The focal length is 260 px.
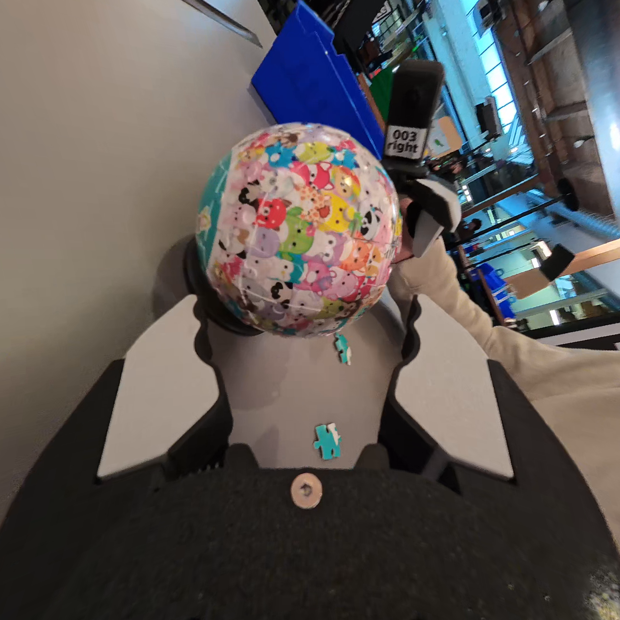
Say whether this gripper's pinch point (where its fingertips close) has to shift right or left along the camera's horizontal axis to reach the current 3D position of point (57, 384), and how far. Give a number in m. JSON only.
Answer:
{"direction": "left", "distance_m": 0.106}

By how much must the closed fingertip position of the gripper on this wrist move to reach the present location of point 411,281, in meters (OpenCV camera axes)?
(0.153, -0.033, 0.243)

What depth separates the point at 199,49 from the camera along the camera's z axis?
29.0 centimetres

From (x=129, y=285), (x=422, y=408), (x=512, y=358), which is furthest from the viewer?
(x=512, y=358)

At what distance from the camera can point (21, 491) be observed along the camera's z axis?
0.171 ft

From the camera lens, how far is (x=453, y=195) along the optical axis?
8.44 inches

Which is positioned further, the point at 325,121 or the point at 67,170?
the point at 325,121

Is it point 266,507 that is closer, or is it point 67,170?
point 266,507

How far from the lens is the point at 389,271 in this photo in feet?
0.470

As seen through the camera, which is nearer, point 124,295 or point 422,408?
point 422,408

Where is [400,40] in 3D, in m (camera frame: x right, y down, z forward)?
(1.670, -4.992, 4.813)

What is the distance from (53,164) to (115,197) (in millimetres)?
28

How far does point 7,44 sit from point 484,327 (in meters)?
0.566

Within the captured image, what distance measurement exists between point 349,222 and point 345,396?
208 millimetres

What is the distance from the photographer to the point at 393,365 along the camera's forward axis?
0.417 meters

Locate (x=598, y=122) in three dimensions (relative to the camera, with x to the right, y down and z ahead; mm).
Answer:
(3208, -2086, 2895)

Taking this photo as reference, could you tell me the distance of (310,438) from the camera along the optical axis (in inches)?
8.50

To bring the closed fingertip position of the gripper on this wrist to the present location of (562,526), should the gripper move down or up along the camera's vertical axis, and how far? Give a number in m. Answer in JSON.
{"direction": "down", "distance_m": 0.049}

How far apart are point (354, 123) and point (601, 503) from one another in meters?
0.532

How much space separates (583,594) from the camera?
1.60 inches

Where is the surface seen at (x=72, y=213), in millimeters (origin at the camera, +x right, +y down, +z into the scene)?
(-125, -51, 137)

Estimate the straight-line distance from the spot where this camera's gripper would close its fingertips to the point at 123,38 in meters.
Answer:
0.261

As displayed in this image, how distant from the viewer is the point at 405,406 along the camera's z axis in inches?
2.72

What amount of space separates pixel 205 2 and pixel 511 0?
300.60 inches

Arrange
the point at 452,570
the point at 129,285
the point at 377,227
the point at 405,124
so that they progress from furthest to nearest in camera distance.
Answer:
the point at 405,124
the point at 129,285
the point at 377,227
the point at 452,570

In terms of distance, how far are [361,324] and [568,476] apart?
12.66 inches

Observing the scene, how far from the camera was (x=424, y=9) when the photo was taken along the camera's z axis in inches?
192.19
